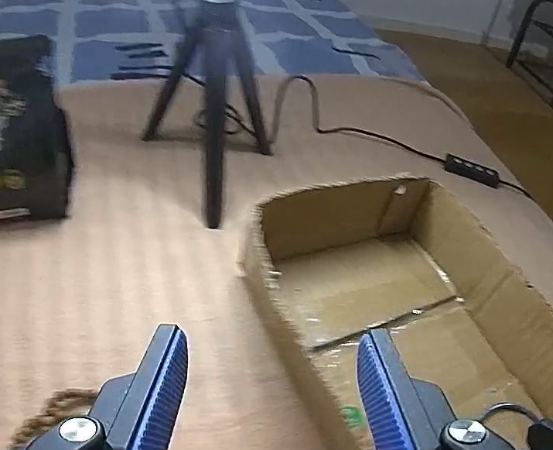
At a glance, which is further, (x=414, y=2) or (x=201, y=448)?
(x=414, y=2)

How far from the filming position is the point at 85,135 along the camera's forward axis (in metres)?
0.438

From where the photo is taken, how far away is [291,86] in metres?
0.582

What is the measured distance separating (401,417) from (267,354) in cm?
23.1

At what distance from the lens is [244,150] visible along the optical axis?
0.466 m

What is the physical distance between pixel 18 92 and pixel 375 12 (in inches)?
67.81

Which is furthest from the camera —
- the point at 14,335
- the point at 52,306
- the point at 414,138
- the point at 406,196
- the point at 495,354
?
the point at 414,138

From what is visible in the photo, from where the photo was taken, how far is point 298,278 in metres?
0.347

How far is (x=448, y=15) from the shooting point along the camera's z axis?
182.7cm

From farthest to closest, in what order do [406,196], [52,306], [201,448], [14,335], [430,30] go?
[430,30]
[406,196]
[52,306]
[14,335]
[201,448]

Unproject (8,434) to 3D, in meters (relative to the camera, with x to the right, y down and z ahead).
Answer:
(-0.157, 0.123, 0.228)

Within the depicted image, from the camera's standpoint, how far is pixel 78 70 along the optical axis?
55.4 centimetres

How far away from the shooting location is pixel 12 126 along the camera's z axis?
0.299 metres

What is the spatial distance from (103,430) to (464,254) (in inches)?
13.11

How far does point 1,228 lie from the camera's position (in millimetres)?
337

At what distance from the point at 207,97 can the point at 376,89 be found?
336mm

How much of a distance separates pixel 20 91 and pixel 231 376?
0.241 m

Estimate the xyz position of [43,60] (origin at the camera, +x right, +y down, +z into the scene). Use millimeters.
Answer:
(-158, -111, 283)

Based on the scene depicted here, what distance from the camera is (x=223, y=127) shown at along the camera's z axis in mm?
368

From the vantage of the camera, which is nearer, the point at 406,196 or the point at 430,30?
the point at 406,196

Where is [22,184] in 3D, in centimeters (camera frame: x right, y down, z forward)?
(-19.0, -3.0, 32.0)

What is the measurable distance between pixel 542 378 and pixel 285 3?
0.824 m
